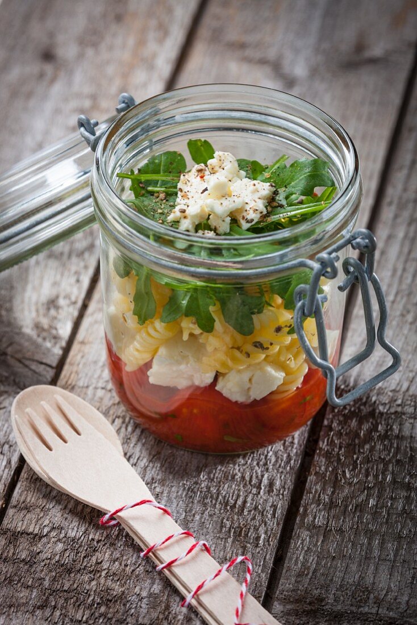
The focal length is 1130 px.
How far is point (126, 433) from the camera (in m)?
0.477
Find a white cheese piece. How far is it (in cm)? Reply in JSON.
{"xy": [220, 195], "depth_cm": 41.3}
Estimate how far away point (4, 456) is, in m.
0.466
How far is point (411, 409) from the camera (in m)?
0.486
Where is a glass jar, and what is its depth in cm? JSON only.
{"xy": [216, 273], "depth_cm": 39.9}
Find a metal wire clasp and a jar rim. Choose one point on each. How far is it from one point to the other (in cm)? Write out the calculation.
Metal wire clasp: at (315, 308), depth: about 39.3 cm
Jar rim: at (196, 238), depth: about 39.3 cm
Gap across the image: about 4.8 cm
Depth gap = 39.3 - 39.3 = 0.0 cm
Total distance = sqrt(gap across the image^2 + depth gap^2) = sqrt(4.8^2 + 0.0^2) = 4.8 cm
